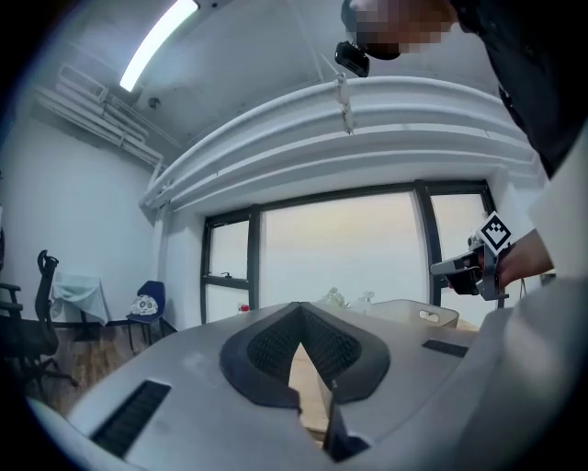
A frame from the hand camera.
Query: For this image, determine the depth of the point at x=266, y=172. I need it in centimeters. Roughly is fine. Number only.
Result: 122
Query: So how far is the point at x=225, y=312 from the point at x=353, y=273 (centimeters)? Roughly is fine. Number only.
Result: 152
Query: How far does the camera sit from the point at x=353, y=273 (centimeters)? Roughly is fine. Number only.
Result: 111
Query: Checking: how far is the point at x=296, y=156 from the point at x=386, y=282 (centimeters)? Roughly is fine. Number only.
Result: 131
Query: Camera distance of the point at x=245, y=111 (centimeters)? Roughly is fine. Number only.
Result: 145
